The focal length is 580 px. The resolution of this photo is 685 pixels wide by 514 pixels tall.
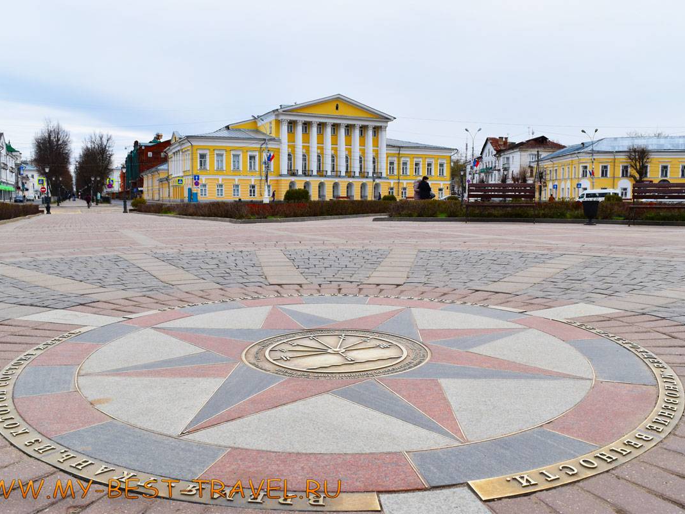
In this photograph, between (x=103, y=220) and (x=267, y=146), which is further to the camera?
(x=267, y=146)

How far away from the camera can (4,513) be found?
7.63 ft

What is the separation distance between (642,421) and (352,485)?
173 cm

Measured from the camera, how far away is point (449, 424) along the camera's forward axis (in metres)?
3.12

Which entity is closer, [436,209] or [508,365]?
[508,365]

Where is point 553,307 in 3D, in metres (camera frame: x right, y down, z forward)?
(2.27, 0.54, 6.24)

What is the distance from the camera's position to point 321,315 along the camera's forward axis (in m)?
5.73

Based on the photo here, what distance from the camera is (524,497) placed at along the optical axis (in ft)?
8.03

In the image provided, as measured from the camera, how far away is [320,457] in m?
2.77

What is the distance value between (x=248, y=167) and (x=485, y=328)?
74.8m

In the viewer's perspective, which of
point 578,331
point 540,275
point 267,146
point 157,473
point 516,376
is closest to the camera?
point 157,473

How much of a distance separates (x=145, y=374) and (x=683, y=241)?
1330 cm

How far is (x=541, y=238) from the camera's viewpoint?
14.4m

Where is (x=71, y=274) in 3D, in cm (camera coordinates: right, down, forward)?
(-409, 26, 876)

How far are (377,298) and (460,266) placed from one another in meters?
3.10

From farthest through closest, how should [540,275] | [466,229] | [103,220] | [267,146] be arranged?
[267,146]
[103,220]
[466,229]
[540,275]

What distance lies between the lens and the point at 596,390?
3.63 metres

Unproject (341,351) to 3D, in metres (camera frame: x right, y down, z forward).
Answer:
(-0.01, 0.72, 4.39)

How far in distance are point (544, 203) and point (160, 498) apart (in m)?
23.6

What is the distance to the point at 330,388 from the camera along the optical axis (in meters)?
3.64

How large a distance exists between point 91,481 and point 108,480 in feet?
0.24

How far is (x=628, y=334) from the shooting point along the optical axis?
5.05m

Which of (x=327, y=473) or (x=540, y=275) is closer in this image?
(x=327, y=473)
